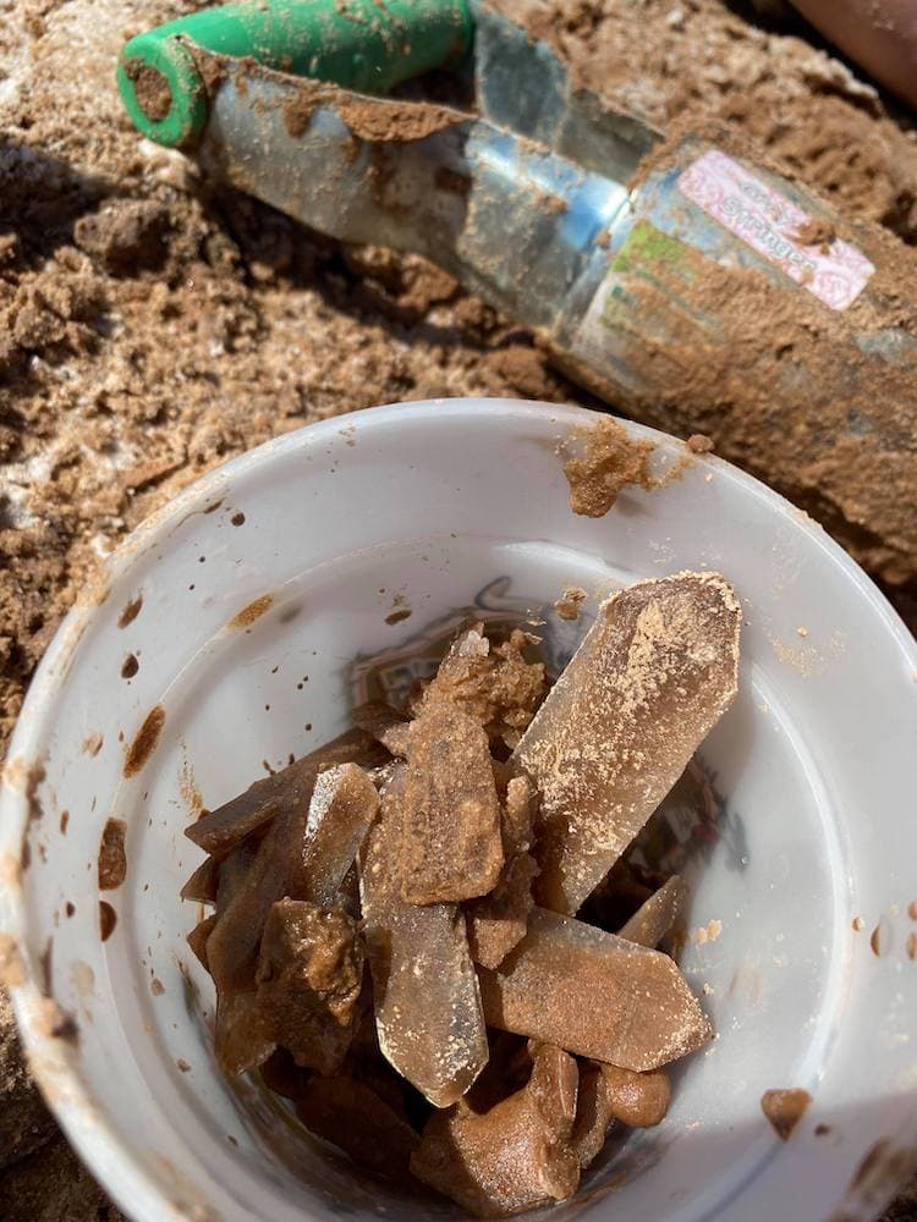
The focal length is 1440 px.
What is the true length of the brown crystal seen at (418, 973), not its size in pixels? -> 58 millimeters
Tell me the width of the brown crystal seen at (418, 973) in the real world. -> 18 millimeters
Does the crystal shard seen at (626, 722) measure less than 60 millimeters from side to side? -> yep
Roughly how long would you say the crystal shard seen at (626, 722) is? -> 70 millimeters
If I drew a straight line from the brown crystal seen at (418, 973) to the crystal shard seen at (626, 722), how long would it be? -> 61 millimeters
